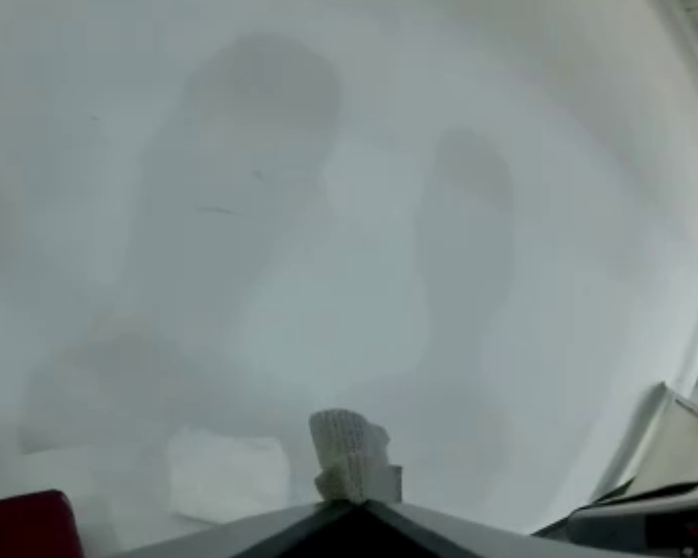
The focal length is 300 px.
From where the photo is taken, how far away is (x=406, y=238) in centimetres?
43.4

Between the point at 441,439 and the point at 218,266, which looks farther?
the point at 441,439

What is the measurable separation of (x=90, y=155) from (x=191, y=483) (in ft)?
1.208

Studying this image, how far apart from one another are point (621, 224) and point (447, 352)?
0.594m

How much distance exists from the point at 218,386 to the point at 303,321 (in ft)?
0.471

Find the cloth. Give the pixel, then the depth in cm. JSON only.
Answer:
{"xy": [350, 451], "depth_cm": 10.7}

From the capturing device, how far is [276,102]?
13.99 inches

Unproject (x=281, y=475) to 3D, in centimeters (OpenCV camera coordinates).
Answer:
(-6.8, 19.1, 25.6)

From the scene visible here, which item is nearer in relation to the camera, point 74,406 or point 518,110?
point 74,406

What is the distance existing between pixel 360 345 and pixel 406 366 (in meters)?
0.092

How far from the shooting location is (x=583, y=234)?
57.2 cm

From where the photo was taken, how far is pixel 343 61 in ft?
1.228

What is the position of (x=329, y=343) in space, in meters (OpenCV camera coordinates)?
(-0.027, 0.089, 0.414)

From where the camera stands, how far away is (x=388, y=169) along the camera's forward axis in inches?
16.23

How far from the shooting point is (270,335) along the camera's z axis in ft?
1.262

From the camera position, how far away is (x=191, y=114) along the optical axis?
32.5 centimetres

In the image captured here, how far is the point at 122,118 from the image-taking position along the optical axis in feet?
0.978
